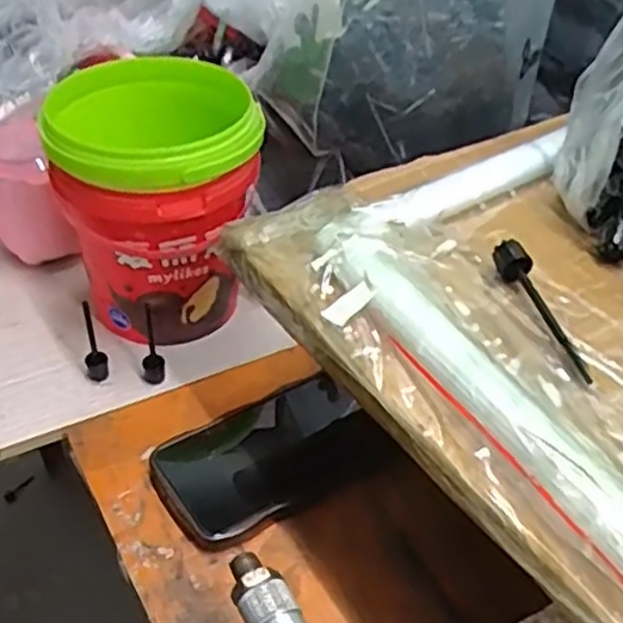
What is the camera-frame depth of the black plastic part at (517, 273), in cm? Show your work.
Opposite edges: (502, 241), (588, 384)
Physical size across the view ≈ 7.4 cm
Size in the image = √((588 - 502)² + (384 - 241)²) = 167 px
Focal length ≈ 770 px
Distance = focal length × physical size / size in the image = 770 × 7.4 / 167 = 34.1 cm
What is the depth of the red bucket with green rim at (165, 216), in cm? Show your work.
Opposite edges: (158, 56), (158, 345)
Physical size across the view ≈ 19.7 cm
Size in the image = 345 - 56 = 289 px
Distance = focal length × physical size / size in the image = 770 × 19.7 / 289 = 52.5 cm
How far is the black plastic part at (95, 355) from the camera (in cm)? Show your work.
Opposite edges: (87, 301), (92, 381)
Physical size across the view ≈ 5.3 cm
Size in the image = √((92 - 87)² + (381 - 301)²) = 80 px
Distance = focal length × physical size / size in the image = 770 × 5.3 / 80 = 51.0 cm
